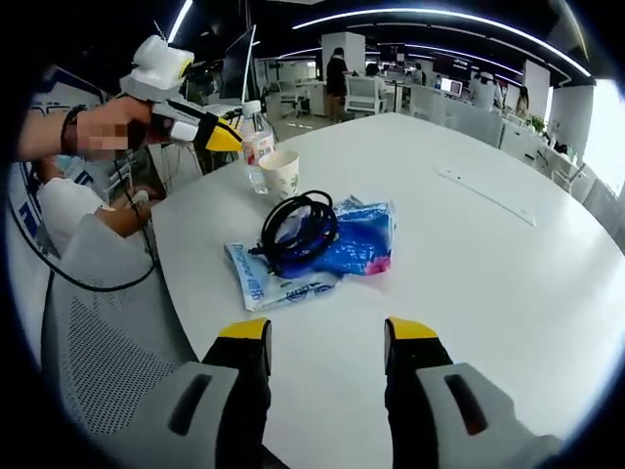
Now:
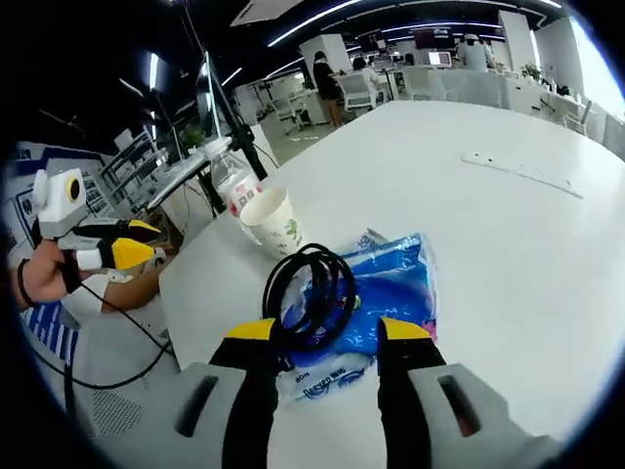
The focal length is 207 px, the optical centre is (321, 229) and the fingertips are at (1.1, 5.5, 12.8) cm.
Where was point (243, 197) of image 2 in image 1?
[262, 150]
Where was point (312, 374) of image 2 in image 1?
[295, 283]
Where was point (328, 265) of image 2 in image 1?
[322, 209]
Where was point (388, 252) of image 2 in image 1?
[363, 210]
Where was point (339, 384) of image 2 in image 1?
[315, 292]
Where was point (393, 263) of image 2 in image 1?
[365, 216]
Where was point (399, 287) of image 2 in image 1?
[367, 230]
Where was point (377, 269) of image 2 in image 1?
[354, 217]
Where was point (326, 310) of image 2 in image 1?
[313, 238]
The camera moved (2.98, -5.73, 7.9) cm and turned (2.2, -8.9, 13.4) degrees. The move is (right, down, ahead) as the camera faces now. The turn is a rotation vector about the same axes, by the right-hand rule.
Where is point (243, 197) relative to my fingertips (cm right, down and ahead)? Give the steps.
Same point in image 1: (262, 150)
Lens distortion: too large to triangulate
Depth: about 26.8 cm
Right of the camera: about -10.7 cm
Down from the camera: about -4.3 cm
From the fingertips = (right, down, depth) - fingertips = (-10.7, -4.3, 26.8) - (1.1, 5.5, 12.8) = (-11.8, -9.8, 14.0) cm
Between the fingers? no
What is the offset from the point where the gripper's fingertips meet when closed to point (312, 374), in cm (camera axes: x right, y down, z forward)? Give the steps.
Same point in image 1: (295, 283)
Lens distortion: too large to triangulate
Depth: about 15.2 cm
Right of the camera: about -0.7 cm
Down from the camera: about 13.1 cm
From the fingertips = (right, down, depth) - fingertips = (-0.7, 13.1, 15.2) - (1.1, 5.5, 12.8) = (-1.8, 7.6, 2.4) cm
Between the fingers? no
